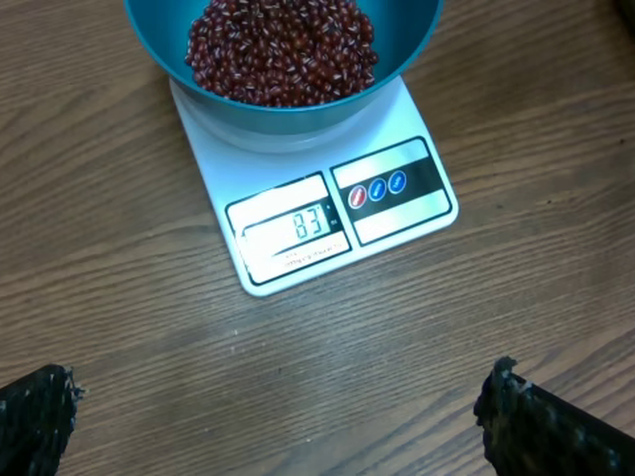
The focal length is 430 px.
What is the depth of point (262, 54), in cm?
26.6
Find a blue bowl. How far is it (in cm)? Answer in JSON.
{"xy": [404, 19], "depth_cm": 25.0}
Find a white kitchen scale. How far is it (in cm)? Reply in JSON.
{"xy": [332, 193], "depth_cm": 28.0}
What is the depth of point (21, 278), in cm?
28.5
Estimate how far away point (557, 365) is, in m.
0.28
